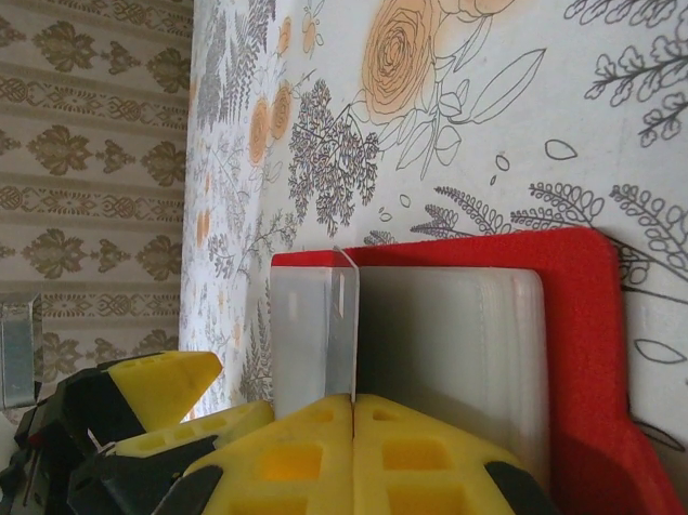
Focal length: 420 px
Which of the two, the holder @ column 583, row 321 or the spot at pixel column 400, row 246, is further from the camera? The spot at pixel column 400, row 246.
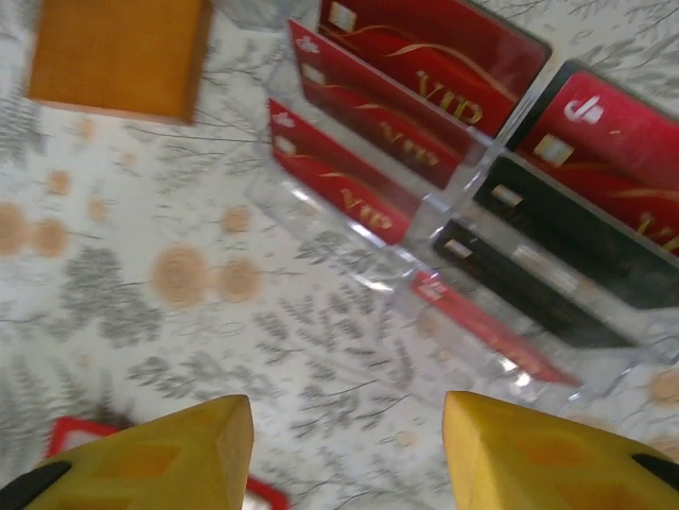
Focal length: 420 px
Which of the two, the spot at pixel column 477, row 383 or the spot at pixel column 505, row 23, is further from the camera? The spot at pixel column 477, row 383.
